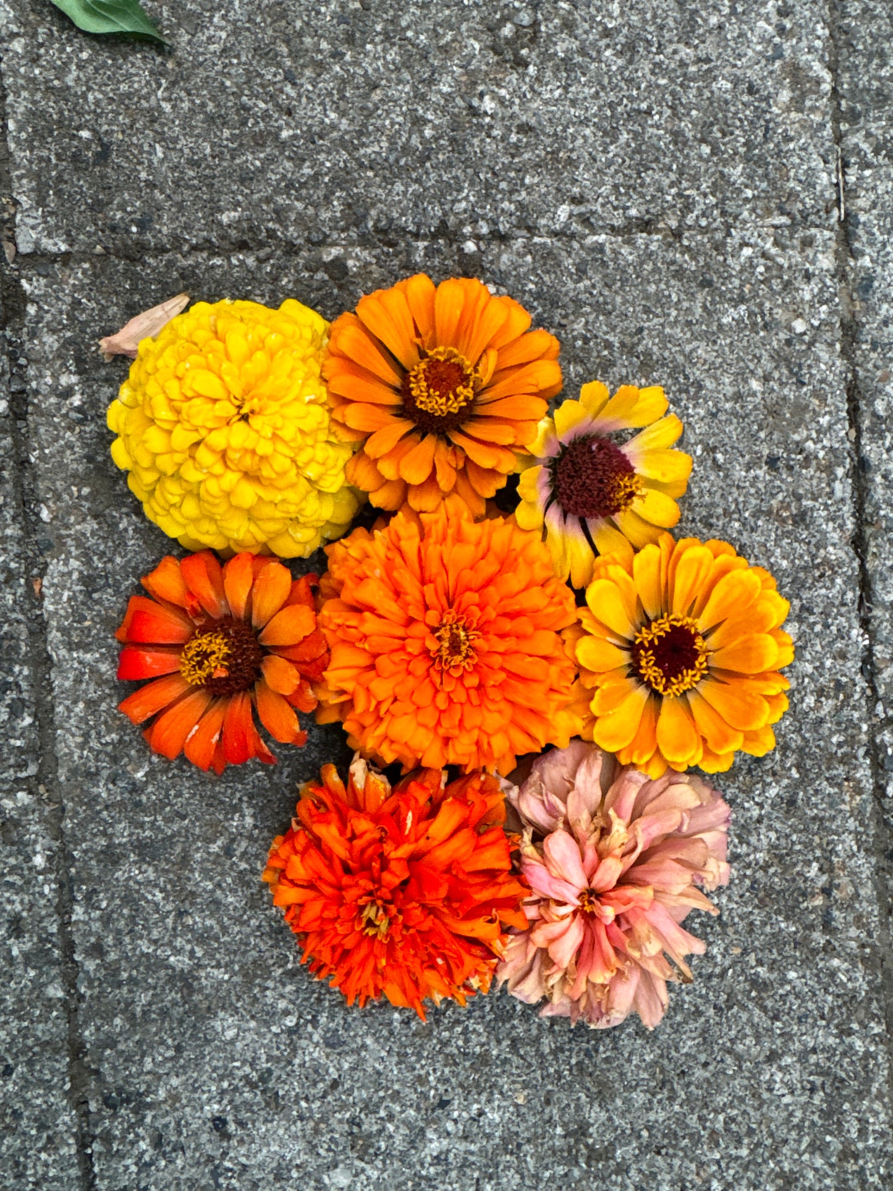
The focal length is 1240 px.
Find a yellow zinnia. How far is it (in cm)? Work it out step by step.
Pixel: (235, 430)
Edges: (194, 306), (280, 556)
Apparent span = √((280 − 194)² + (556 − 306)²) = 264 px
Physical span ≈ 7.6 cm
Depth = focal length × physical span / apparent span = 1240 × 7.6 / 264 = 35.7 cm
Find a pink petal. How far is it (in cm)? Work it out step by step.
Pixel: (142, 327)
Edges: (102, 355), (188, 295)
Apparent span = √((188 − 102)² + (355 − 295)²) = 105 px
Physical span ≈ 3.3 cm
Depth = focal length × physical span / apparent span = 1240 × 3.3 / 105 = 39.0 cm
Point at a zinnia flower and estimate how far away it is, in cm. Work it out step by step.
Pixel: (611, 886)
Edges: (587, 1022), (633, 772)
Apparent span = √((633 − 587)² + (1022 − 772)²) = 254 px
Physical span ≈ 7.7 cm
Depth = focal length × physical span / apparent span = 1240 × 7.7 / 254 = 37.6 cm
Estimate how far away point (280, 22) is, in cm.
40.8
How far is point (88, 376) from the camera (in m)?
0.404
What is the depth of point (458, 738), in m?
0.353
